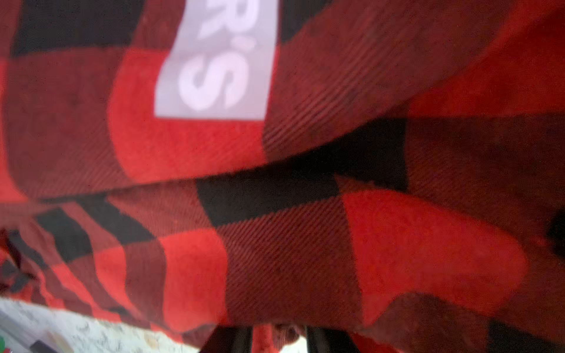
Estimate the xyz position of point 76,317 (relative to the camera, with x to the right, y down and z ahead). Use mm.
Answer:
(-243, 164, 237)

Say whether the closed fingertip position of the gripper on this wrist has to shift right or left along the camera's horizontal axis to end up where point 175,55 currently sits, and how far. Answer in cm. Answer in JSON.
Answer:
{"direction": "left", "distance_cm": 2.7}

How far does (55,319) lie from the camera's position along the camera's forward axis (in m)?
0.27

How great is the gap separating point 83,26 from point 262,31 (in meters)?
0.05

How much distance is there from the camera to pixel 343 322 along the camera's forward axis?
5.8 cm

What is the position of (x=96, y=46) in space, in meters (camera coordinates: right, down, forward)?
(-0.053, -0.034, 0.057)

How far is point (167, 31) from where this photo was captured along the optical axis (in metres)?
0.06

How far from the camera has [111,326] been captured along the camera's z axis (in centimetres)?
20.8

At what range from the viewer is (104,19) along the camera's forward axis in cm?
5.7

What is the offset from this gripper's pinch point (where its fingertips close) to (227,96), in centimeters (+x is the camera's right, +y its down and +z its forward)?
(-1.2, -6.8, -4.4)

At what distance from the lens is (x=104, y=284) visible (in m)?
0.10

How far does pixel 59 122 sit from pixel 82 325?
0.31 m

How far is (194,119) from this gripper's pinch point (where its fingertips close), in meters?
0.08

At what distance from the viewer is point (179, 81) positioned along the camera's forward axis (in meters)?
0.05

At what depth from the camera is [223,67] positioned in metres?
0.05

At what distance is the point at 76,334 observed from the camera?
0.833ft

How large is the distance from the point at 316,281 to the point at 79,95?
8.3cm

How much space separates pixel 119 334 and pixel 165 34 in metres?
0.28

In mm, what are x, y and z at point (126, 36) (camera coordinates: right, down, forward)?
(-44, -36, 56)

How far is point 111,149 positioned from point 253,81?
4.2 cm

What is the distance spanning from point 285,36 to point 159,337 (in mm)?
238
